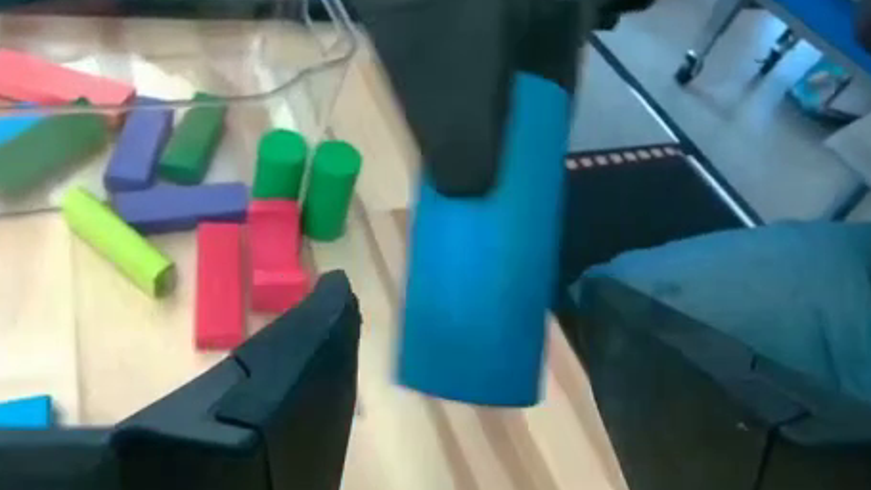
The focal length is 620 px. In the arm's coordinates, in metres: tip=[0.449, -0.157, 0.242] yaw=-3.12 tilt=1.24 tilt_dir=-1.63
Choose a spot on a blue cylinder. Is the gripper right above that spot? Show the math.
Blue cylinder: pixel (485, 240)
Spot straight below the gripper: (467, 312)
Error right in the picture ≈ 0.001 m
Error up in the picture ≈ 0.010 m
Picture right, in the arm's axes = (cos(yaw), sin(yaw)) = (cos(-3.12), sin(-3.12)) = (-1.000, -0.022)
Picture up, in the arm's axes = (-sin(yaw), cos(yaw)) = (0.022, -1.000)
Move = error right · picture right + error up · picture up = 0.001 · (-1.000, -0.022) + 0.010 · (0.022, -1.000) = (-0.001, -0.010) m
New position = tip + move = (0.449, -0.157) + (-0.001, -0.010) = (0.448, -0.167) m
Distance to move = √((-0.001)² + (-0.010)²) = 0.010 m
Lined up (within 0.02 m)? 0.010 < 0.02, so yes
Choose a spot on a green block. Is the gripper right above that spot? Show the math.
Green block: pixel (196, 138)
Spot straight below the gripper: (467, 312)
Error right in the picture ≈ -0.108 m
Error up in the picture ≈ 0.234 m
Picture right, in the arm's axes = (cos(yaw), sin(yaw)) = (cos(-3.12), sin(-3.12)) = (-1.000, -0.022)
Picture up, in the arm's axes = (-sin(yaw), cos(yaw)) = (0.022, -1.000)
Move = error right · picture right + error up · picture up = -0.108 · (-1.000, -0.022) + 0.234 · (0.022, -1.000) = (0.113, -0.232) m
New position = tip + move = (0.449, -0.157) + (0.113, -0.232) = (0.562, -0.389) m
Distance to move = √(0.113² + (-0.232)²) = 0.258 m
Lined up (within 0.02 m)? 0.258 ≥ 0.02, so no
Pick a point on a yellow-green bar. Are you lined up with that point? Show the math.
Yellow-green bar: pixel (92, 221)
Spot straight below the gripper: (467, 312)
Error right in the picture ≈ -0.148 m
Error up in the picture ≈ 0.179 m
Picture right, in the arm's axes = (cos(yaw), sin(yaw)) = (cos(-3.12), sin(-3.12)) = (-1.000, -0.022)
Picture up, in the arm's axes = (-sin(yaw), cos(yaw)) = (0.022, -1.000)
Move = error right · picture right + error up · picture up = -0.148 · (-1.000, -0.022) + 0.179 · (0.022, -1.000) = (0.152, -0.176) m
New position = tip + move = (0.449, -0.157) + (0.152, -0.176) = (0.601, -0.333) m
Distance to move = √(0.152² + (-0.176)²) = 0.233 m
Lined up (within 0.02 m)? 0.233 ≥ 0.02, so no
